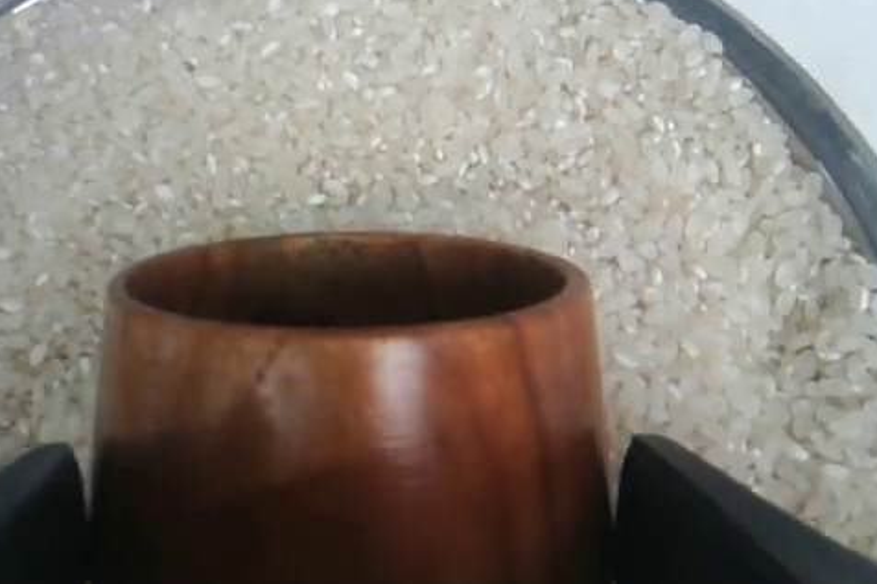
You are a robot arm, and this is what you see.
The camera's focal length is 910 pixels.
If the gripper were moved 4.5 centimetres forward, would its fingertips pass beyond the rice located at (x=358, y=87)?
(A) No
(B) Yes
(A)
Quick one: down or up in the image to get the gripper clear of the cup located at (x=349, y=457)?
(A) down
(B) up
(A)
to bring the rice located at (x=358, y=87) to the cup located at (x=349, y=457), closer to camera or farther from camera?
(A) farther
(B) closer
(B)
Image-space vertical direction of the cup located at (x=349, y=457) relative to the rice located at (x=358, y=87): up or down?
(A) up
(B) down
(B)
